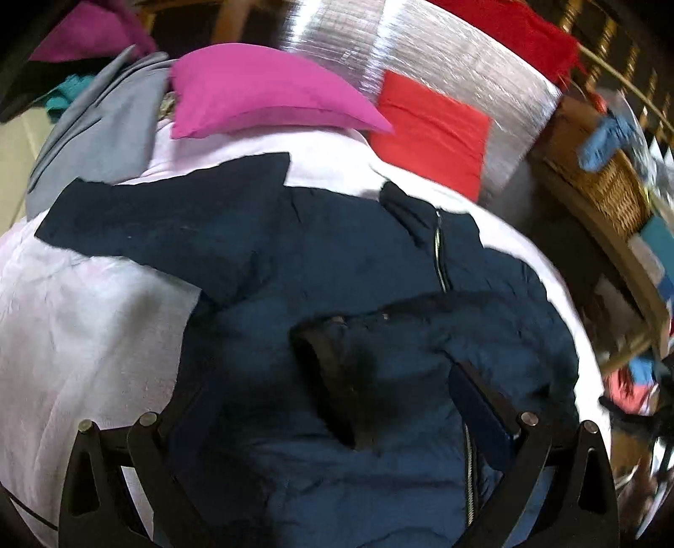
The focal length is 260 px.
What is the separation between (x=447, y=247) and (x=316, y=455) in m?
0.313

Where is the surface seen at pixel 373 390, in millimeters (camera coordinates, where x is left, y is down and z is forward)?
(-27, 75, 180)

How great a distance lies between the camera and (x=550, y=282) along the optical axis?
0.489m

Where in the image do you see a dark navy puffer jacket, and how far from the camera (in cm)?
[320, 269], 25.1 cm

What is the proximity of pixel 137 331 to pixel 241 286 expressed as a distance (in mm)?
99

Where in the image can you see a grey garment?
(96, 135)

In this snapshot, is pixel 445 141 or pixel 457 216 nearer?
pixel 457 216

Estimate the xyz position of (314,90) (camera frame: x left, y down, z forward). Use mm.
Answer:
(37, -320, 326)

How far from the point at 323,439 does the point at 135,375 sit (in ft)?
0.483

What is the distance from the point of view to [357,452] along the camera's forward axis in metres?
0.153

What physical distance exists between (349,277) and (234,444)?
7.23 inches

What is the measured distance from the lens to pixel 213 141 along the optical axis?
0.365 metres

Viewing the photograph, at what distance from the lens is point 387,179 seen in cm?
49.8

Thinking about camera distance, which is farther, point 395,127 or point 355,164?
point 395,127

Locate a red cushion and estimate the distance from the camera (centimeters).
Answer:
(429, 130), 63.4 centimeters

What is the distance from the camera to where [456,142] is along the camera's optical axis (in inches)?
25.58

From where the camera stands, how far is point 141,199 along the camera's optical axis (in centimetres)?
21.2

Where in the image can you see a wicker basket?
[611, 185]

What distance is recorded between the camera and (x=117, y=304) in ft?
0.548

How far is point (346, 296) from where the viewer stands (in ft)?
0.790

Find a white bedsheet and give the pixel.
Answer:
(84, 320)

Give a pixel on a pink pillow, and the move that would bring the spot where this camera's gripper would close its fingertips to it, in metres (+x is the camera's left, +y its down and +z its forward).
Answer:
[261, 96], offset (0.108, -0.311, 0.153)

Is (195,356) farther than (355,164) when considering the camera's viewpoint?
No
